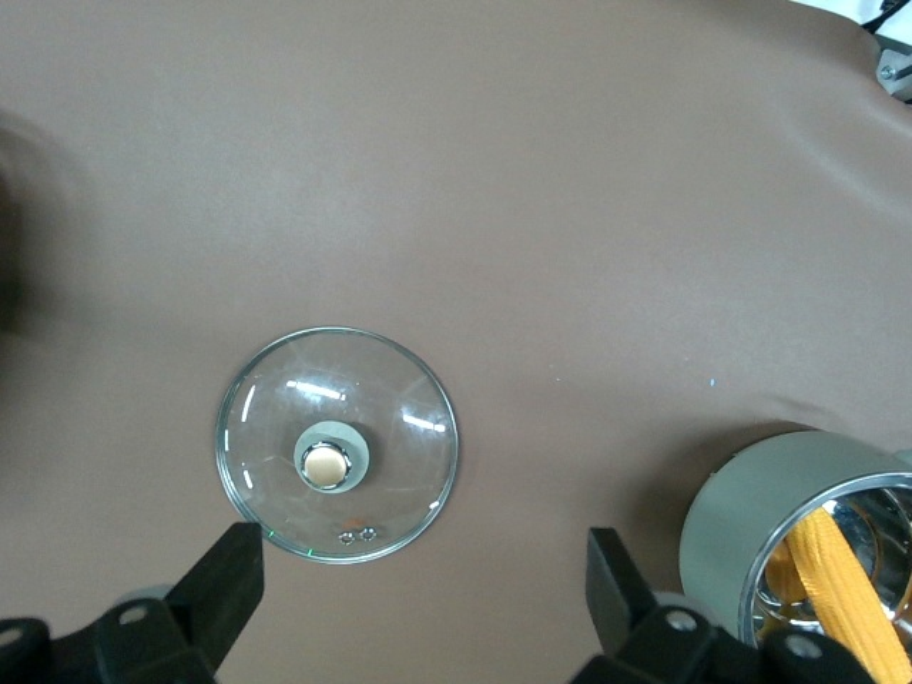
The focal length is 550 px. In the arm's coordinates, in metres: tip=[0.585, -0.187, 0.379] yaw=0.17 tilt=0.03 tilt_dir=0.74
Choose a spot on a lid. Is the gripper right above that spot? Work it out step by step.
Lid: at (405, 426)
Where the gripper would land: (441, 382)
Gap right in the picture ≈ -0.038 m
Gap up in the picture ≈ -0.043 m
Picture right, in the arm's axes = (cos(yaw), sin(yaw)) = (cos(0.17), sin(0.17)) = (0.986, 0.169)
Picture up, in the arm's axes = (-sin(yaw), cos(yaw)) = (-0.169, 0.986)
Move = gap right × picture right + gap up × picture up = -0.038 × (0.986, 0.169) + (-0.043) × (-0.169, 0.986) = (-0.030, -0.049) m
Target = tip + move = (0.585, -0.187) + (-0.030, -0.049) = (0.555, -0.236) m
Length of the move = √((-0.030)² + (-0.049)²) = 0.057 m
Lined up (within 0.02 m)? 0.057 ≥ 0.02, so no
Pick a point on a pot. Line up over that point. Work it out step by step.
Pot: at (734, 519)
Where the gripper would land: (441, 382)
Gap right in the picture ≈ 0.253 m
Gap up in the picture ≈ -0.115 m
Picture right, in the arm's axes = (cos(yaw), sin(yaw)) = (cos(0.17), sin(0.17)) = (0.986, 0.169)
Picture up, in the arm's axes = (-sin(yaw), cos(yaw)) = (-0.169, 0.986)
Move = gap right × picture right + gap up × picture up = 0.253 × (0.986, 0.169) + (-0.115) × (-0.169, 0.986) = (0.269, -0.071) m
Target = tip + move = (0.585, -0.187) + (0.269, -0.071) = (0.854, -0.258) m
Length of the move = √(0.269² + (-0.071)²) = 0.278 m
Lined up before the move (within 0.02 m)? 0.278 ≥ 0.02, so no
